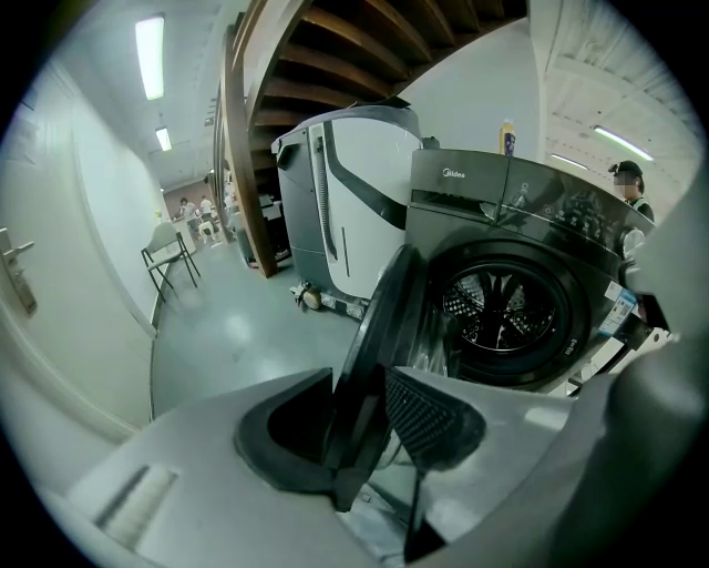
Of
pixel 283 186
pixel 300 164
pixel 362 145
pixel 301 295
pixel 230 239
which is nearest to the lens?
pixel 362 145

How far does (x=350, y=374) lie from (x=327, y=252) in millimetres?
711

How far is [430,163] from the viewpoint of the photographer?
0.29 meters

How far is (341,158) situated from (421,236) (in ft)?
1.39

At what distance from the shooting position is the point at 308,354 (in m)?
0.85

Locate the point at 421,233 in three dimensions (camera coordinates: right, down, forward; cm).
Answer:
(16.0, -12.5, 38.3)

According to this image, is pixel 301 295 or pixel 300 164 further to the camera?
pixel 301 295

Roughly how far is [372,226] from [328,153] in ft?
1.08

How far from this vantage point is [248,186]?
1.04 m

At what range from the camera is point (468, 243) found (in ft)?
1.02

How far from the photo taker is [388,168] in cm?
50.5

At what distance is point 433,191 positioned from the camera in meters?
0.31

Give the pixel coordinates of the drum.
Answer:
(504,312)

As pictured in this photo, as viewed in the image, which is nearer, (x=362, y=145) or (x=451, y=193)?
(x=451, y=193)

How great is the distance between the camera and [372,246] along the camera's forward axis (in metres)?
0.65

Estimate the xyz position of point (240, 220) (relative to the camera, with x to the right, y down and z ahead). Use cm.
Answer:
(-102.6, -57.7, 127.1)

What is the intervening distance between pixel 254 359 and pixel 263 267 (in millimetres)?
848

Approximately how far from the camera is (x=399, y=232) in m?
0.59
